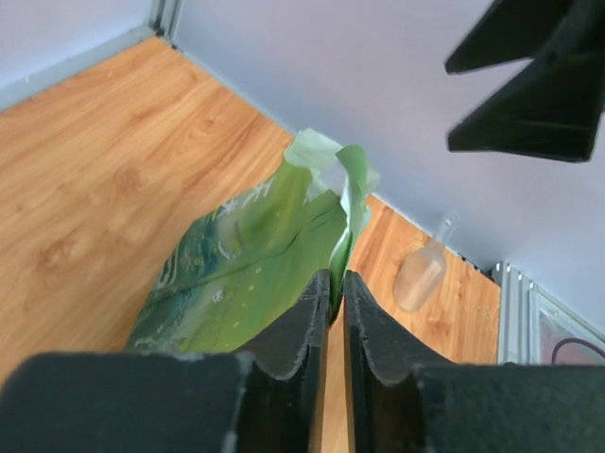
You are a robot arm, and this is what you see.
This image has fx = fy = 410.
real distance the point at (114, 339) to the point at (136, 19):
19.6 in.
depth of the point at (114, 339):
15.5 in.
the point at (547, 273) observed depth:
28.8 in.
depth reading for the point at (286, 37):
25.0 in.
the point at (476, 345) to the point at (391, 224) straight line:
9.1 in.
camera depth of the point at (391, 224):
26.0 in.
